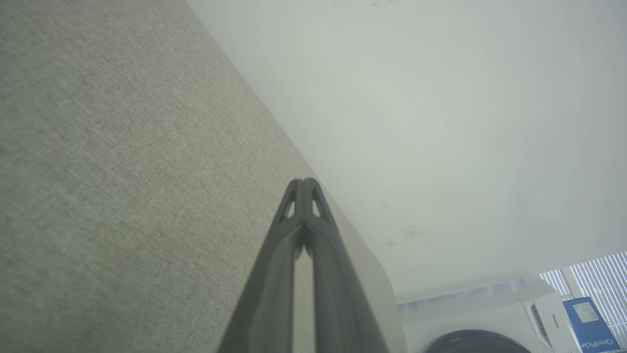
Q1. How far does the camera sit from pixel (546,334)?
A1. 82.8 cm or so.

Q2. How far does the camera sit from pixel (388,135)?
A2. 63.4 cm or so.

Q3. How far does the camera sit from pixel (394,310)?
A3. 55.6 cm or so.

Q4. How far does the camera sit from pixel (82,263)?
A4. 11.6 cm or so.

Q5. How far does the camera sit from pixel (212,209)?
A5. 20.1 cm or so.

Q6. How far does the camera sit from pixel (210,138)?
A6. 23.5 cm or so.

